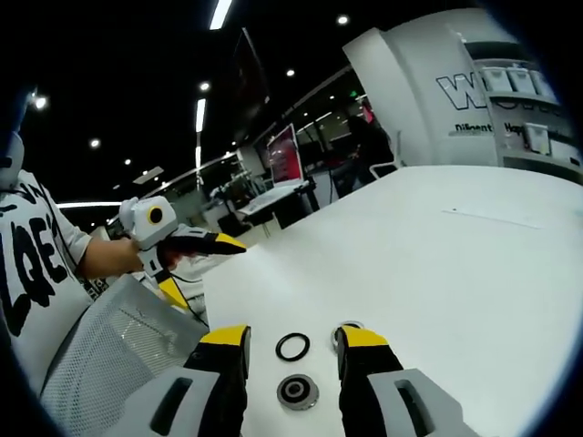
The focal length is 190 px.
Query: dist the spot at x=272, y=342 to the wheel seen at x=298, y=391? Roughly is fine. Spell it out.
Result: ten centimetres
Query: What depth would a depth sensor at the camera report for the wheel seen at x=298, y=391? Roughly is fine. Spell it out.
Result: fourteen centimetres
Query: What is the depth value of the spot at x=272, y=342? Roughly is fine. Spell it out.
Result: twenty-four centimetres
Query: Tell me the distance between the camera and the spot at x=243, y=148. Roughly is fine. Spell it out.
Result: four hundred thirty-four centimetres
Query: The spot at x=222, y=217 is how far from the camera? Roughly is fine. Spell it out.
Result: three hundred thirty-eight centimetres
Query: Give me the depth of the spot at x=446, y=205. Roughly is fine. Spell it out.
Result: thirty-nine centimetres
